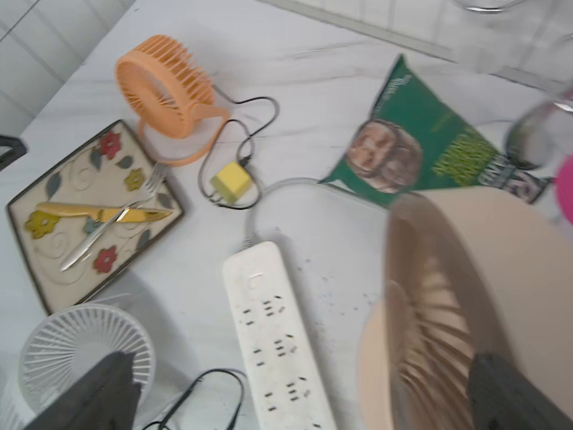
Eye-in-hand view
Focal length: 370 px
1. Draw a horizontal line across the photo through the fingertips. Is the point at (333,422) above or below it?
below
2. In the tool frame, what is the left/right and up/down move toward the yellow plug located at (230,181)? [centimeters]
left by 11.6 cm, down by 16.6 cm
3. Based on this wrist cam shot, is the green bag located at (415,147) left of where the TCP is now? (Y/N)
N
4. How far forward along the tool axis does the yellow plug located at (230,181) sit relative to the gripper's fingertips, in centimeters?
38.8 cm
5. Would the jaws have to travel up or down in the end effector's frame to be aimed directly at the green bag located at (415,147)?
down
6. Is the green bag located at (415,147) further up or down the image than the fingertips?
up
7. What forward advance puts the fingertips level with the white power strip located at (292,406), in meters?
0.185 m
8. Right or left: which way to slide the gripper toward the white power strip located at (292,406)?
left
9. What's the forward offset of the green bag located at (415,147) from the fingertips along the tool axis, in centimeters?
32.9 cm
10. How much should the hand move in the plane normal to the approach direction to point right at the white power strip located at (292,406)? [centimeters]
left by 2.1 cm, down by 31.4 cm
